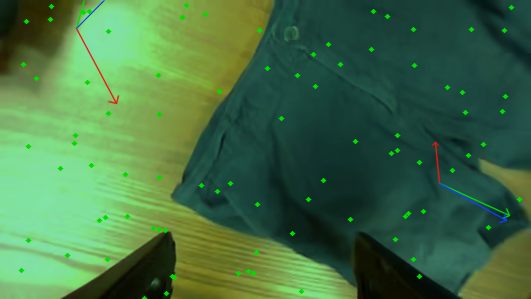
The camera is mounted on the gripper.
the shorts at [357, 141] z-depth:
0.336 meters
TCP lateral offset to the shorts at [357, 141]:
0.113 meters to the right
